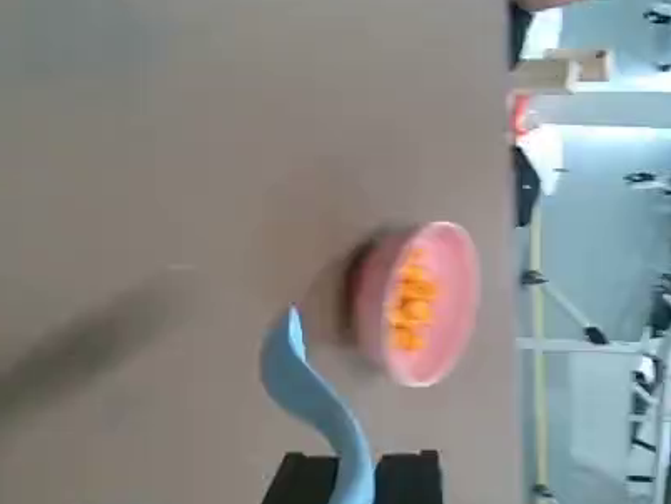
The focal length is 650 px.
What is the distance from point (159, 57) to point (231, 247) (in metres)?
0.117

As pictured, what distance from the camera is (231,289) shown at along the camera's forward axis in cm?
41.3

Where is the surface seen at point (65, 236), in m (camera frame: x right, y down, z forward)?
(-0.128, -0.007, 0.323)

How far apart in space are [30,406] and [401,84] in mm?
366

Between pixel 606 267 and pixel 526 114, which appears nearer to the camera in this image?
pixel 526 114

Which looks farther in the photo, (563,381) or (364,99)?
(563,381)

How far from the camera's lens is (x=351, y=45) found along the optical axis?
0.480 meters

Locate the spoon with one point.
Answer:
(307, 391)

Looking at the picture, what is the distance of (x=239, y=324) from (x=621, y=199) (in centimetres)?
480.4

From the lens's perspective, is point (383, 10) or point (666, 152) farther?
point (666, 152)

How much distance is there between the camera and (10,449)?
31.3cm

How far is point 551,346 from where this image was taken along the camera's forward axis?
8.860 feet

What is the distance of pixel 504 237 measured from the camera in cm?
75.8

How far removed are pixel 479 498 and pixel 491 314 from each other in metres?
0.244

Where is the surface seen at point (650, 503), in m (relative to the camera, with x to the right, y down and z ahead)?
(1.366, 1.094, 2.630)

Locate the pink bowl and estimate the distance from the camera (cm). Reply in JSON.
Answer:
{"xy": [416, 302], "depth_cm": 54.8}

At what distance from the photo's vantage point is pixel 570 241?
380.3 centimetres

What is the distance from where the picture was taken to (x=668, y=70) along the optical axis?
5096 millimetres

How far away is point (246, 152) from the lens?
0.410 meters
